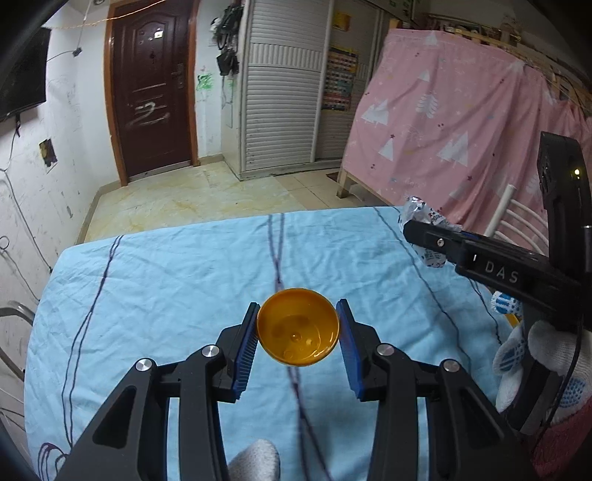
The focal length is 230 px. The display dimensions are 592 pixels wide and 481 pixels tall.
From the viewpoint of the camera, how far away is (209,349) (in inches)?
2.96

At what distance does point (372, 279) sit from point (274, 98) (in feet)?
6.03

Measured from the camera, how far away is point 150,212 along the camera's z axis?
1498mm

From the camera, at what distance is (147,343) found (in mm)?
149

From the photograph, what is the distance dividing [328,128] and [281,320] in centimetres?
231.1

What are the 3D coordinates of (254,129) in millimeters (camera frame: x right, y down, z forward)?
(-351, -1005, 1654)

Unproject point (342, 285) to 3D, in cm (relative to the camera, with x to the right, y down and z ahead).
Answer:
(4.4, 3.3, 22.1)

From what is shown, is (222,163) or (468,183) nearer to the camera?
(468,183)

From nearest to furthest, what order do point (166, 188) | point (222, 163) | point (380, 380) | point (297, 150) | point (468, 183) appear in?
point (380, 380), point (468, 183), point (166, 188), point (297, 150), point (222, 163)

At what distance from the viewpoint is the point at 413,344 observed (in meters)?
0.17

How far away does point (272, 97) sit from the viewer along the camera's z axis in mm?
1515

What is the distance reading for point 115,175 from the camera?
168.1 centimetres

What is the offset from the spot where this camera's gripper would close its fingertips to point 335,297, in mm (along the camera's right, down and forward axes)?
(35, 8, 78)

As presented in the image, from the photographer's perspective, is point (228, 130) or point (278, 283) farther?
point (228, 130)

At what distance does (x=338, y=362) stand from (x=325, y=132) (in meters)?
2.27

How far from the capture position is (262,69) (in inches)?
51.59

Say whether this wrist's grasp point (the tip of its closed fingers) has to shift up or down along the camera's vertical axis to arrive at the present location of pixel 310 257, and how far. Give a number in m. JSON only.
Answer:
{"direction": "up", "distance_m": 0.029}

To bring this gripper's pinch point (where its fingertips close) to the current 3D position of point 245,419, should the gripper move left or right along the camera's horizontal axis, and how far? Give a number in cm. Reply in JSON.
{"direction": "left", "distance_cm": 3.5}

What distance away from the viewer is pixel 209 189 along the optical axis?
177.5cm

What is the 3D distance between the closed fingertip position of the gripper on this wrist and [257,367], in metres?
0.06

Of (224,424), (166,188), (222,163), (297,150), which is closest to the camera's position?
(224,424)

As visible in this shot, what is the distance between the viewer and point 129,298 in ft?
0.57

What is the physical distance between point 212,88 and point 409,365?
2.44 metres

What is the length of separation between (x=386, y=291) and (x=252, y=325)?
16.5cm

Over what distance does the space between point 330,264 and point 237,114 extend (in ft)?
5.81

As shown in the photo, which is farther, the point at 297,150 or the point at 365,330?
the point at 297,150

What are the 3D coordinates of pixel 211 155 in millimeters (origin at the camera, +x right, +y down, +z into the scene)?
(-932, -1041, 2174)
